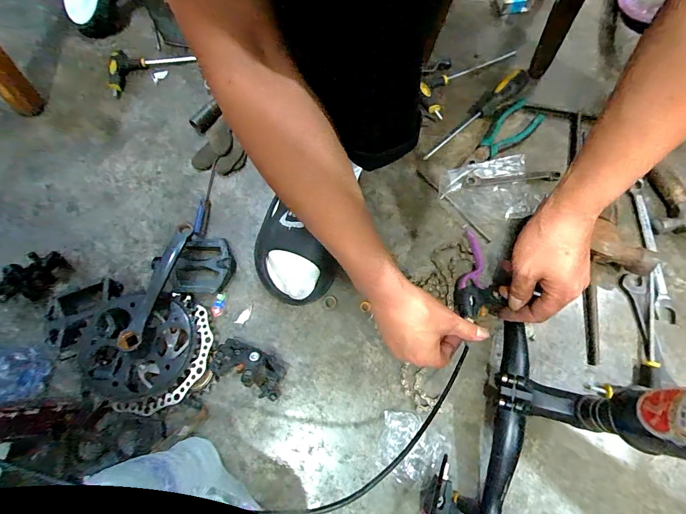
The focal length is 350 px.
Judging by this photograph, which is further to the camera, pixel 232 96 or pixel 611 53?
pixel 611 53

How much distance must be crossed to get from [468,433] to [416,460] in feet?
0.24

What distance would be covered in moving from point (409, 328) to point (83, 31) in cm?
72.7

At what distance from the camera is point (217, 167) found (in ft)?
1.77

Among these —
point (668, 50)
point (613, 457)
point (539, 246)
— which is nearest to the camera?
point (668, 50)

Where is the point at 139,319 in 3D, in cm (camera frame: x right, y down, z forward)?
(-24.3, 7.5, 41.2)

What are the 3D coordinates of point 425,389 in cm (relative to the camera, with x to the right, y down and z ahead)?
(10.3, 16.6, 43.4)

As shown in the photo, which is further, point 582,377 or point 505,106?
point 505,106

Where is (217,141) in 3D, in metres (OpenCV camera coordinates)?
(-0.200, -0.183, 0.549)

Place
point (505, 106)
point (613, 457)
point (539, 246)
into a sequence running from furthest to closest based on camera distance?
point (505, 106)
point (613, 457)
point (539, 246)

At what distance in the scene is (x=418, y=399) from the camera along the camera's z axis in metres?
0.43

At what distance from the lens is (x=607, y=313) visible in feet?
1.53

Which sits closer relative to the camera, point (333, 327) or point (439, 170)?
point (333, 327)

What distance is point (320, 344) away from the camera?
0.46 meters

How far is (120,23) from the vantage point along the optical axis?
609 millimetres

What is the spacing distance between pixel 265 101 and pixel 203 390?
354 millimetres

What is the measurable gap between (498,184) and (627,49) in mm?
365

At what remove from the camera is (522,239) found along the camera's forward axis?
352mm

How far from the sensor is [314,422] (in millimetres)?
426

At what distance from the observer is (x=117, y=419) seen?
1.363 feet

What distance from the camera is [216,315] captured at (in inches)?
18.59

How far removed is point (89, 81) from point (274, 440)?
654 mm

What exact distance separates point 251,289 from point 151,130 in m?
0.33
